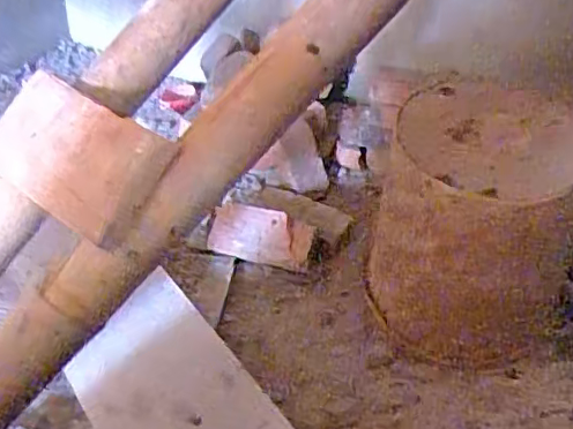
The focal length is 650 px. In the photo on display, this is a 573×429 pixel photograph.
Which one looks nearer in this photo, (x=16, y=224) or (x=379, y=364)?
(x=16, y=224)

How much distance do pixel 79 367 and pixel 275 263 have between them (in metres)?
0.375

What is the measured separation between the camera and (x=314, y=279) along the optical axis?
3.666 ft

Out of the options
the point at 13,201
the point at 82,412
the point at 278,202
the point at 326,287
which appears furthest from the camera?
the point at 278,202

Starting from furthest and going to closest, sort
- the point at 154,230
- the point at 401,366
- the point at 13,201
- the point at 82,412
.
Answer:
the point at 401,366
the point at 82,412
the point at 13,201
the point at 154,230

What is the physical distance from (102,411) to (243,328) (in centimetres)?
29.8

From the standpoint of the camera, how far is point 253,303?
1123mm

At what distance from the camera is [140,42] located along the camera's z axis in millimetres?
1820

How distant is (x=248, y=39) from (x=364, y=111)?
0.979 feet

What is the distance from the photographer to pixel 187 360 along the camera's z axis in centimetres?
86.8

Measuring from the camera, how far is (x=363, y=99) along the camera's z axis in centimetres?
134.4

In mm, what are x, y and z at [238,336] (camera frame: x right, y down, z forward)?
(-80, 204, 1091)

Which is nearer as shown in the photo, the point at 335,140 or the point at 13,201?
the point at 13,201

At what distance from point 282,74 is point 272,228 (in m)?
0.384

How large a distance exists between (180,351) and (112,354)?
0.096 metres

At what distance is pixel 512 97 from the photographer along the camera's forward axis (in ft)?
3.131

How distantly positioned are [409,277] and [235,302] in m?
0.305

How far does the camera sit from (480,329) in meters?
1.058

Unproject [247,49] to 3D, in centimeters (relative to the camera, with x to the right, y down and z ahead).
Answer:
(-8.4, -36.3, 142.8)

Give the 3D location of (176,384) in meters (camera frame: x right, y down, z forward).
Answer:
(-0.145, 0.224, 0.862)

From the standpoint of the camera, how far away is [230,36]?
4.844ft

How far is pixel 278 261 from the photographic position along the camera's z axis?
113.2cm
